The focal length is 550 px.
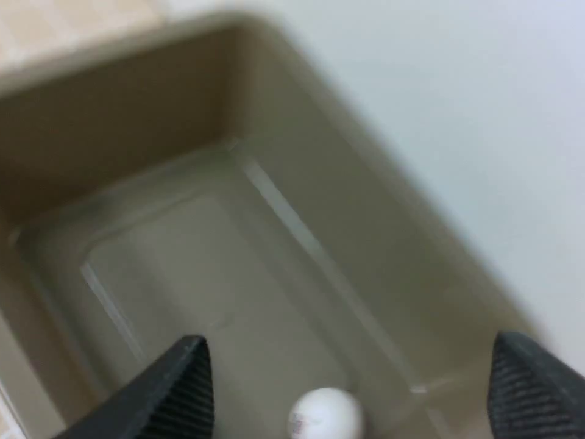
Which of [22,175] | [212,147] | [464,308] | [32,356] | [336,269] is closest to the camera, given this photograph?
[32,356]

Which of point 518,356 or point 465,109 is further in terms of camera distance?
point 465,109

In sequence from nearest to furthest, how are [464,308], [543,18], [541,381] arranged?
[541,381], [543,18], [464,308]

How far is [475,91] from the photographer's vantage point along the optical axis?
269mm

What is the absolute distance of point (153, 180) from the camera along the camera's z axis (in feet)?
1.280

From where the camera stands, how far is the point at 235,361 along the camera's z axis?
33.9cm

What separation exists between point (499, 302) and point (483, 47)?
13.3 cm

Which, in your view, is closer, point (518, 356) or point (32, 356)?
point (518, 356)

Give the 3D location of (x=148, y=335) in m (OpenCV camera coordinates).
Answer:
(-0.086, 0.069, 0.338)

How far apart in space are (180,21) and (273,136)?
3.68 inches

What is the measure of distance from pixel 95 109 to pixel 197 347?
266 millimetres

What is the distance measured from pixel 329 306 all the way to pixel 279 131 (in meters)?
0.124

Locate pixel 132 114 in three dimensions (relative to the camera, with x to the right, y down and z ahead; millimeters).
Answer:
(-99, -66, 356)

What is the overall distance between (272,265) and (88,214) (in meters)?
0.122

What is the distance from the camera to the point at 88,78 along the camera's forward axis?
0.321m

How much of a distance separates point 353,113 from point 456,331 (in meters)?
0.144

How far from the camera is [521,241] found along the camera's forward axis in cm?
28.6

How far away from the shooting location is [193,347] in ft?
0.351

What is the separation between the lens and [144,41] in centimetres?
32.8

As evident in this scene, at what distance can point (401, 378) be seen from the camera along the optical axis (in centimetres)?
35.5

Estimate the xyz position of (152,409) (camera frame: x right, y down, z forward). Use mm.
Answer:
(-21, 29, 86)

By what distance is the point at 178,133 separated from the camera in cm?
39.1

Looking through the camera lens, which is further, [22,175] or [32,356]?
[22,175]
